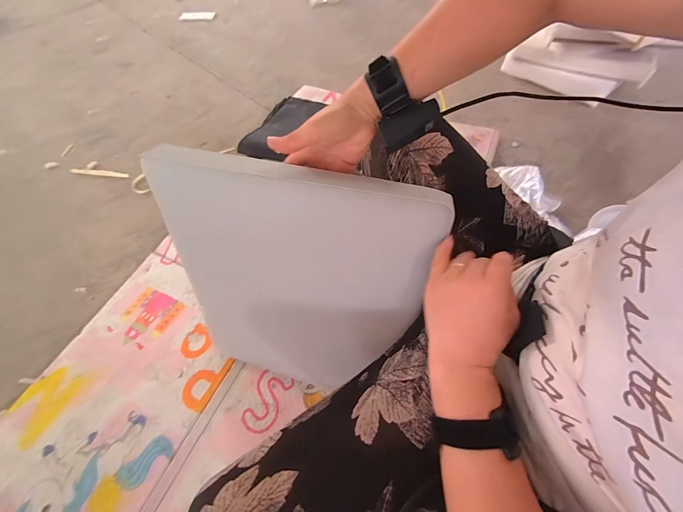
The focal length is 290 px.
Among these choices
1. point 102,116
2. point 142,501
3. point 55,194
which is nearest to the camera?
point 142,501

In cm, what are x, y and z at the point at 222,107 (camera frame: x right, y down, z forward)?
(-48.9, -61.3, 118.8)

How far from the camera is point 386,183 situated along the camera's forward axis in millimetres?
340

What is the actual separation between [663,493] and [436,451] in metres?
0.147

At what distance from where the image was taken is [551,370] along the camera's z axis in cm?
24.1

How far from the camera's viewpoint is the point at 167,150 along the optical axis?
380 mm

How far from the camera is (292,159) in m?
0.378

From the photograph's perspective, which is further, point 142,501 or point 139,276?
point 139,276

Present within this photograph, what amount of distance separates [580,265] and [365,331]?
0.289 m

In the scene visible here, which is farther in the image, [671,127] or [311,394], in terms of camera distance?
[671,127]

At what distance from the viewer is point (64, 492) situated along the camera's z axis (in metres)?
0.540

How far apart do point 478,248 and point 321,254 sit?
20.8 centimetres

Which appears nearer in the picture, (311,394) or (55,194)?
(311,394)

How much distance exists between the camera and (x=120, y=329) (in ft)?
2.278

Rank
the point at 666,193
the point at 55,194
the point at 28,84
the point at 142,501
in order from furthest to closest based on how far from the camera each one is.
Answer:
the point at 28,84, the point at 55,194, the point at 142,501, the point at 666,193

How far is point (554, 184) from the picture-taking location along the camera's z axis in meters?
0.917

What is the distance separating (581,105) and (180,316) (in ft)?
4.864

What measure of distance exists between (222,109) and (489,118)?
3.452ft

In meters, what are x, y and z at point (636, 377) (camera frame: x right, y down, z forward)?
(0.186, 0.076, 0.181)

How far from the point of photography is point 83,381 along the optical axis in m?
0.636

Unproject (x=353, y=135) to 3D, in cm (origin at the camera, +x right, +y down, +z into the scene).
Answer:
(1.5, -14.5, 34.6)

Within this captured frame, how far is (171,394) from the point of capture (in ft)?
2.004

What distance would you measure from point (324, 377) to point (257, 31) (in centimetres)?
167.1
